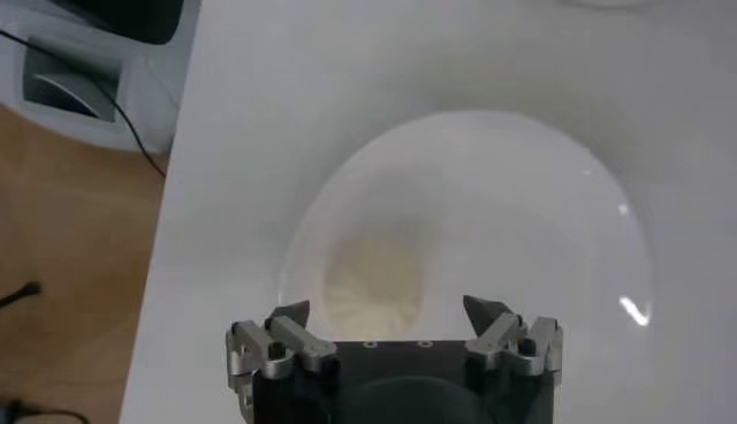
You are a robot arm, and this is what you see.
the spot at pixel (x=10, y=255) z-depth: 89.6 centimetres
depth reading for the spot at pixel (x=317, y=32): 30.4 centimetres
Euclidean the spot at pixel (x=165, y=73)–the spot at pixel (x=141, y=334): 66.4 centimetres
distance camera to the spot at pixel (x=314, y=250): 30.7 centimetres
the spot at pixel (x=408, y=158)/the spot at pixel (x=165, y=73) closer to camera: The spot at pixel (x=408, y=158)
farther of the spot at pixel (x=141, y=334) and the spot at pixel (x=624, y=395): The spot at pixel (x=624, y=395)
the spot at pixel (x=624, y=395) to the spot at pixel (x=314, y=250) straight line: 32.3 centimetres
